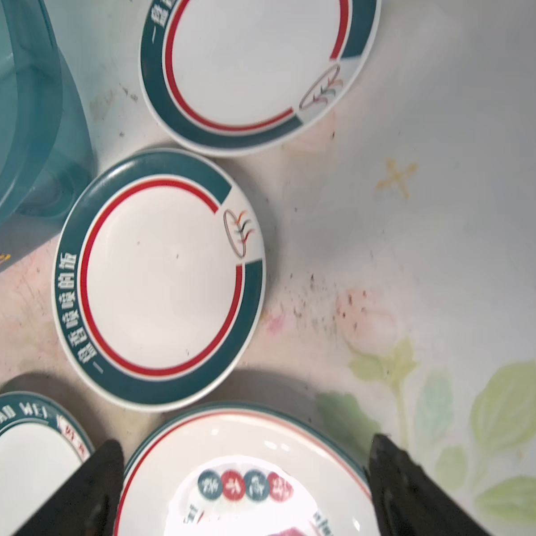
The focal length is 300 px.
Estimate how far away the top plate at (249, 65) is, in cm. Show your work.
True size ≈ 16.4 cm
Edges: (141, 78), (354, 78)
Apparent size = 354 − 141 = 213 px
Distance = focal length × true size / apparent size = 300 × 16.4 / 213 = 23.1 cm
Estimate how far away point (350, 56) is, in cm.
20.6
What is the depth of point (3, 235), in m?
0.242
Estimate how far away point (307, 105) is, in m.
0.214
